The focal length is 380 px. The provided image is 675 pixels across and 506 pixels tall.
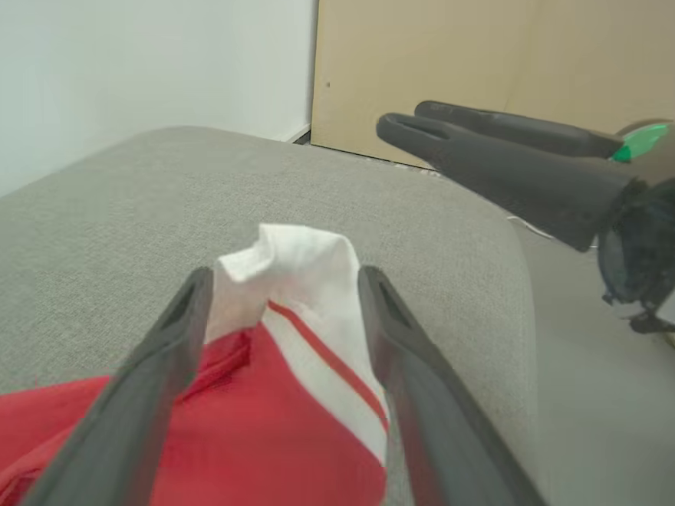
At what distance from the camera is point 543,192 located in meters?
0.12

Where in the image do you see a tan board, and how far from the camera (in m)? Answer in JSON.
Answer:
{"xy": [479, 44], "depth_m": 1.004}

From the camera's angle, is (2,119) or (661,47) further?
(661,47)

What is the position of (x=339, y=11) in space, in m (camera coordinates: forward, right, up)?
(1.063, 0.003, 0.678)

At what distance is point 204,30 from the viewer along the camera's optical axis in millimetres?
714

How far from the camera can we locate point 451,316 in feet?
0.84

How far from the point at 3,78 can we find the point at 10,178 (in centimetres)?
12.5

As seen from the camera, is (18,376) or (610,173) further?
(18,376)

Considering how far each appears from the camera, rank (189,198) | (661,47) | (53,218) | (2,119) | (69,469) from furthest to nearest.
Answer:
(661,47) > (2,119) > (189,198) > (53,218) > (69,469)

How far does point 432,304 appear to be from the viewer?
0.26 metres

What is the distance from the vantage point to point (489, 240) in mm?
352

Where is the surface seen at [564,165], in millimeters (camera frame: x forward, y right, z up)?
(119, 66, 26)

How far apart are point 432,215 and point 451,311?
5.69 inches

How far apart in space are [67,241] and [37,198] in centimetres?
9.5

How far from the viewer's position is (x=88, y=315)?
0.657 feet

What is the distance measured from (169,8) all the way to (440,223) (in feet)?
2.01

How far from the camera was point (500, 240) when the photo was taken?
0.35 m

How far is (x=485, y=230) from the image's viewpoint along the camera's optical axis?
0.37 metres
